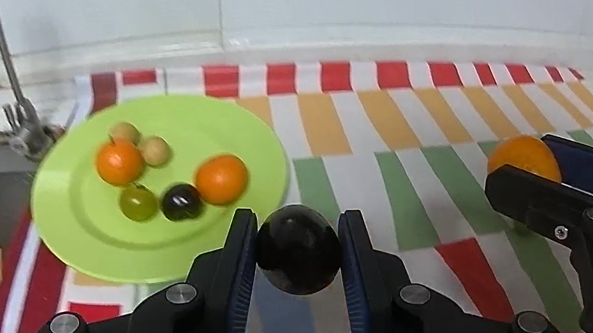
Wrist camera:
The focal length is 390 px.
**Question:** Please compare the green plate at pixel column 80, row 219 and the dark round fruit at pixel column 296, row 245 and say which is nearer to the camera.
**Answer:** dark round fruit

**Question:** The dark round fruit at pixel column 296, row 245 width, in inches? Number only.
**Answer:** 0.9

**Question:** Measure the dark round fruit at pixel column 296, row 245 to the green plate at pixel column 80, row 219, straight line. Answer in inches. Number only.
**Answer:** 9.4

